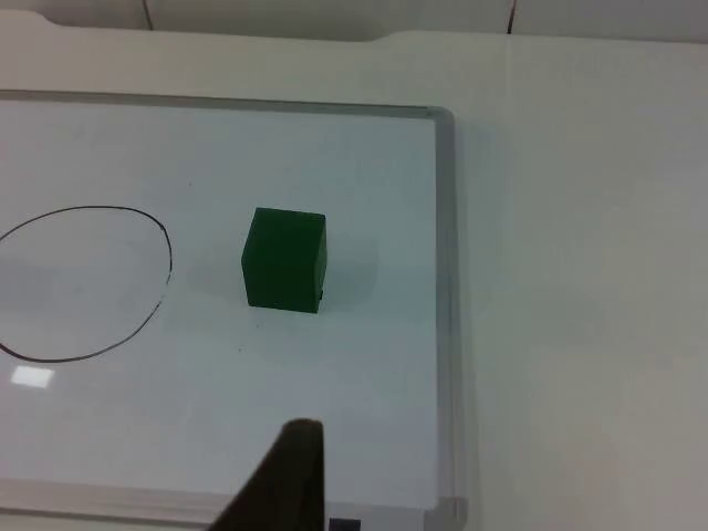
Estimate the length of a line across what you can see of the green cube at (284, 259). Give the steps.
True span: about 6.8 cm
Opposite edges: (279, 309), (289, 211)
Span in the image = sqrt((289 - 279)^2 + (309 - 211)^2) = 99 px
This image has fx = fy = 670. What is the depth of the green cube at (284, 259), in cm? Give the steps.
Depth = focal length * true span / span in the image = 670 * 6.8 / 99 = 46.0 cm
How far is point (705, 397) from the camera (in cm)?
42.8
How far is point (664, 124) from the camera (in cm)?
60.4
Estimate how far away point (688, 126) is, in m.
0.60
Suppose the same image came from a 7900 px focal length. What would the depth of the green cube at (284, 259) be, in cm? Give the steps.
Depth = focal length * true span / span in the image = 7900 * 6.8 / 99 = 542.6 cm
